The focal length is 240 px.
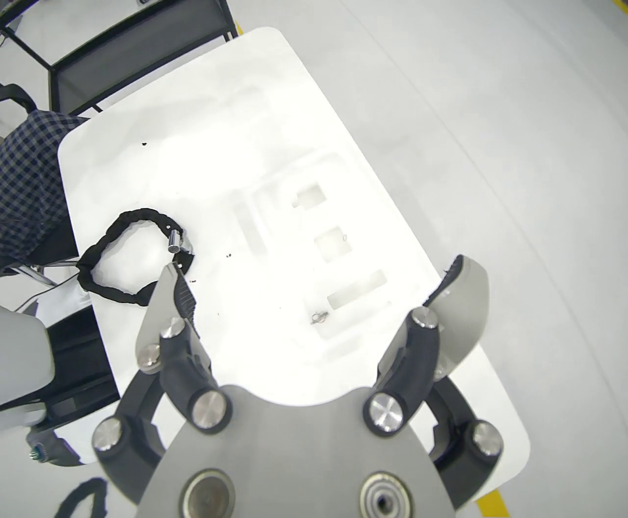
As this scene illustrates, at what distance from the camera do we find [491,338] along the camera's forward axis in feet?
2.912

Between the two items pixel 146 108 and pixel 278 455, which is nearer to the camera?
pixel 278 455

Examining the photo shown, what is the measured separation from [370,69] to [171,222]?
1.289 meters

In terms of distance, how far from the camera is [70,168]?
1.606 ft

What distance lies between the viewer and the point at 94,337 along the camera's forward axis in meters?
0.717

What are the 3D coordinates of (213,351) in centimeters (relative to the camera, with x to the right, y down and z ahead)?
(-16.4, 17.9, 40.0)

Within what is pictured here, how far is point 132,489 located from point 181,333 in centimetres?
4.4

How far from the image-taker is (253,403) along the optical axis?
0.059 meters

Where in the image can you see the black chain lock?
(140, 215)

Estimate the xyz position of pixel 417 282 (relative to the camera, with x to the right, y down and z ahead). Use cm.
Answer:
(16.9, 5.4, 35.8)

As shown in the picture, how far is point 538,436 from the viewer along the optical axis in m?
0.798

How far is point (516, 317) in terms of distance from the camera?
891mm

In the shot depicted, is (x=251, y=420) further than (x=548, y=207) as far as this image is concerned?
No

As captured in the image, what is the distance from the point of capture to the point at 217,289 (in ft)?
1.373

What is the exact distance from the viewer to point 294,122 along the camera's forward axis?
1.504 feet

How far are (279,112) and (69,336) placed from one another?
0.913 m

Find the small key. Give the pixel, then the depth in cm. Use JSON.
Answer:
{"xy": [320, 318], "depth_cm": 36.0}

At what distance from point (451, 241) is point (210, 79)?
101.1cm

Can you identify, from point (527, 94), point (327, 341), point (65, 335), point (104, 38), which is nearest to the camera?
point (327, 341)
